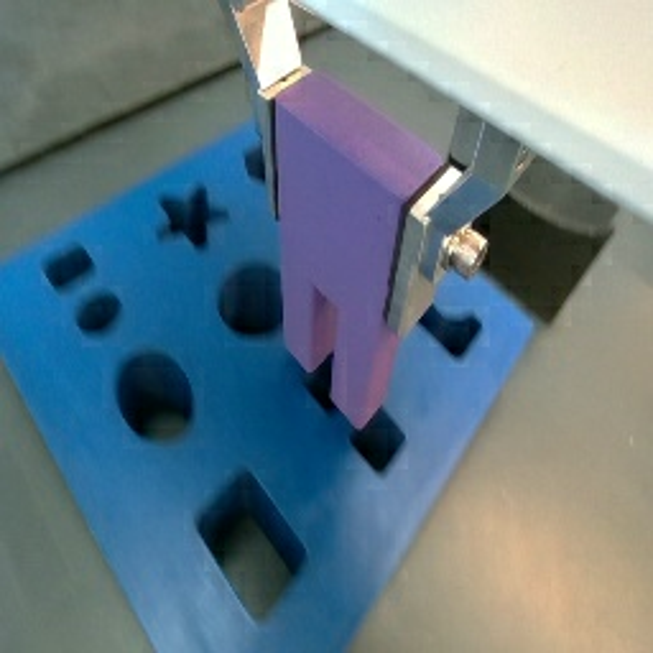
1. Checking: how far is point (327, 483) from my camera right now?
0.184 m
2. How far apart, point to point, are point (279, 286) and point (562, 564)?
0.206 m
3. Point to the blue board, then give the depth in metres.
(151, 501), 0.171 m
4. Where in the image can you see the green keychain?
No green keychain visible
